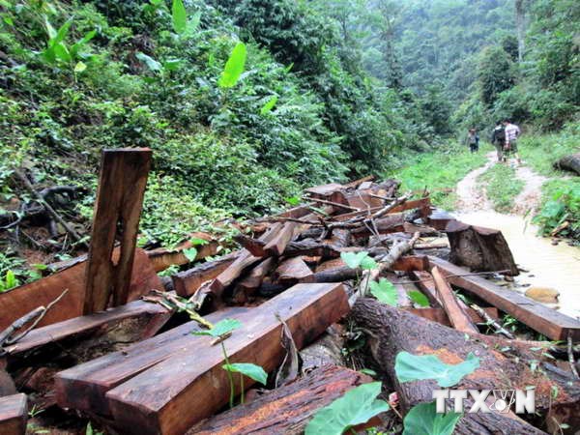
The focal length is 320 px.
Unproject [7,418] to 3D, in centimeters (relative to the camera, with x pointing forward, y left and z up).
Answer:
(92, 80, -57)

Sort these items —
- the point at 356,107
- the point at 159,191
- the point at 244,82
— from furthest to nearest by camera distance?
the point at 356,107 → the point at 244,82 → the point at 159,191

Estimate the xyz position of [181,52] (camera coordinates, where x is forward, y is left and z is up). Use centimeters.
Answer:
(750, 252, 381)

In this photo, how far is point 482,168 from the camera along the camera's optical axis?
13.1 meters

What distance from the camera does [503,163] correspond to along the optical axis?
39.5 ft

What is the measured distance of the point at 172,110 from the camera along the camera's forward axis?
19.6 feet

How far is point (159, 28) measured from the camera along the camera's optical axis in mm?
7820

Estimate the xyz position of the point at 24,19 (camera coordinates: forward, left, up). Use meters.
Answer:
(5.45, 4.46, 3.32)

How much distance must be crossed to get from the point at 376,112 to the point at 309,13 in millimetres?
5235

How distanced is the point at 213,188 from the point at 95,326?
3.47 meters

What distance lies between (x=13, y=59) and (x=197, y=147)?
300 cm

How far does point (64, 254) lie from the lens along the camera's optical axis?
2.87m

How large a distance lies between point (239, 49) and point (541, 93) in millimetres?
17195

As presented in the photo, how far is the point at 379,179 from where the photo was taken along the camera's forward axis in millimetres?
12305

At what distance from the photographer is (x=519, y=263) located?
398 cm

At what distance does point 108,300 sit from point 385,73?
3399 cm

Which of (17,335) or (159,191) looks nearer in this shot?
(17,335)

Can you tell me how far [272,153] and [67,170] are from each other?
4.04 metres

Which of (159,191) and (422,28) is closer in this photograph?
(159,191)

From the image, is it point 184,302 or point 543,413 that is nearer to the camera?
point 543,413

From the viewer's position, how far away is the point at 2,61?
15.5 ft

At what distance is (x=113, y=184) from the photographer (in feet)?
4.40

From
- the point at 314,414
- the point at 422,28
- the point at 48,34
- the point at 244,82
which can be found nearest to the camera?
the point at 314,414
